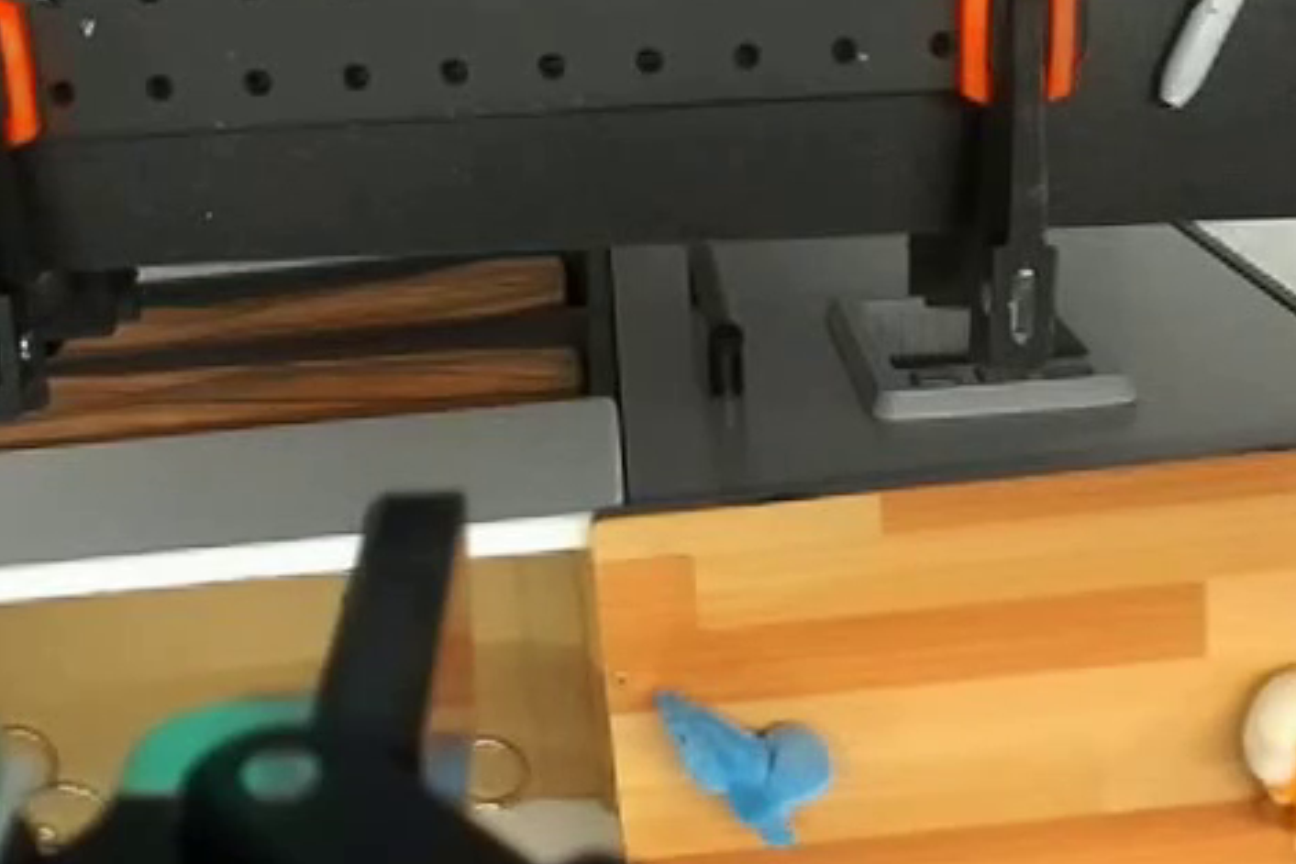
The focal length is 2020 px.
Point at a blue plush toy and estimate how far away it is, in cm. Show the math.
Pixel: (763, 769)
Opposite edges: (687, 700), (808, 803)
Size in the image = √((808 − 687)² + (803 − 700)²) = 159 px
Actual size ≈ 5.8 cm
Depth = focal length × actual size / size in the image = 2020 × 5.8 / 159 = 73.7 cm
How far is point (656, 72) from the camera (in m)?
0.559
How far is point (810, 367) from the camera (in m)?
0.969
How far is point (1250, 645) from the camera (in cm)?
75.6
